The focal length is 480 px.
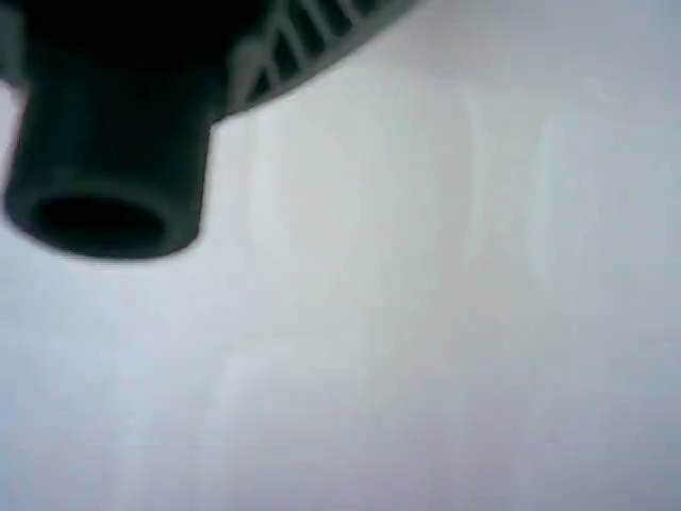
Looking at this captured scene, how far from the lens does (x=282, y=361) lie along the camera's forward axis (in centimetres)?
25.9

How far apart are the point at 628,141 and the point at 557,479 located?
17.9 cm

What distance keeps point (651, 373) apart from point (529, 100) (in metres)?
0.150

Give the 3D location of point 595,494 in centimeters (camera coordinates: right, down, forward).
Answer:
(14.2, 13.4, 26.2)

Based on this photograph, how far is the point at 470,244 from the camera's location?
0.238 metres

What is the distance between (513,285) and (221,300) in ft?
0.489

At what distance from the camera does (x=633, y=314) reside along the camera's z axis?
0.239 metres

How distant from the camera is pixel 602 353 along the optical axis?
244mm

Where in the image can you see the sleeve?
(108,160)

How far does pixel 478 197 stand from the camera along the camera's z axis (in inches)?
9.16

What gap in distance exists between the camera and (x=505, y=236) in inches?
9.29

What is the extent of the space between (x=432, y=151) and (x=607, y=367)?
0.141 meters

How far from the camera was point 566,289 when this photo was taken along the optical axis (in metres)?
0.239

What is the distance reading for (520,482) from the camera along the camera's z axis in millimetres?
263

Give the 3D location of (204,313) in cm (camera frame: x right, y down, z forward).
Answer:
(-6.9, 3.5, 25.7)
